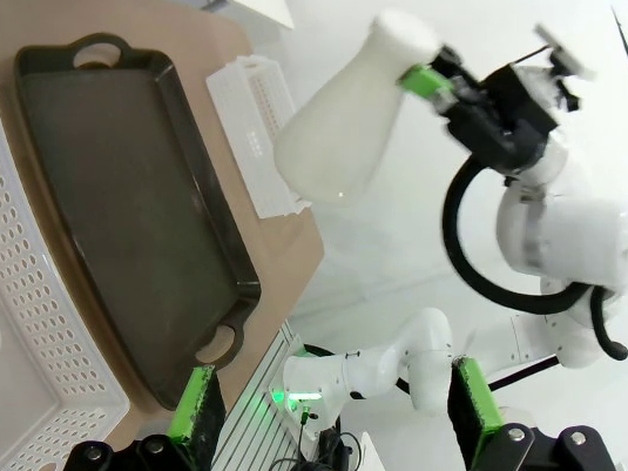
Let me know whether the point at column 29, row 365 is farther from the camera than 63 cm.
No.
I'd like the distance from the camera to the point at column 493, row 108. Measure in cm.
Approximately 34.2 cm.
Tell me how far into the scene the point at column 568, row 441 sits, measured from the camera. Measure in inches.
Approximately 3.3 in.
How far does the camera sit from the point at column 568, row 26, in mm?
Approximately 1222 mm.
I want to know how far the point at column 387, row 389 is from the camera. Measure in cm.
Approximately 95.1 cm.
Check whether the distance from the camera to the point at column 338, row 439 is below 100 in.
Yes.
